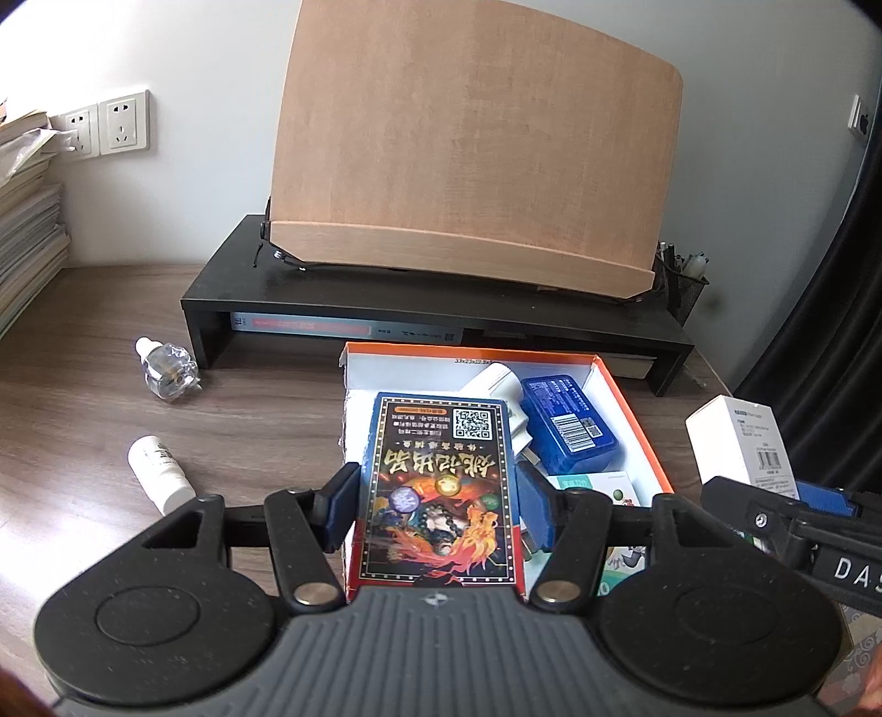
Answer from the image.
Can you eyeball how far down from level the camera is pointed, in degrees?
39°
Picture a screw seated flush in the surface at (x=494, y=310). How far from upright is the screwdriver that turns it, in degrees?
4°
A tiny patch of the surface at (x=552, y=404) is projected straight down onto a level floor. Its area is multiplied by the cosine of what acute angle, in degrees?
1°
